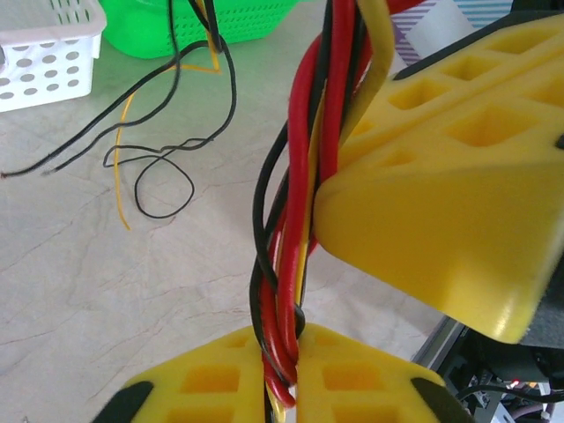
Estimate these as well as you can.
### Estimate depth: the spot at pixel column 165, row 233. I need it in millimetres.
276 millimetres.

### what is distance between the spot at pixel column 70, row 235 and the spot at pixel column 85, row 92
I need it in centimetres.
12.0 centimetres.

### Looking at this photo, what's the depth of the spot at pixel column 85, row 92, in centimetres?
28.0 centimetres.

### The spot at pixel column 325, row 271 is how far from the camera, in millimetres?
331 millimetres.

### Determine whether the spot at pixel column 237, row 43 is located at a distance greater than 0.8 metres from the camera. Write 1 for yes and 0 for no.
0

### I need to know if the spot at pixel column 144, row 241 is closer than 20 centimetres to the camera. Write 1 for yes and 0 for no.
0

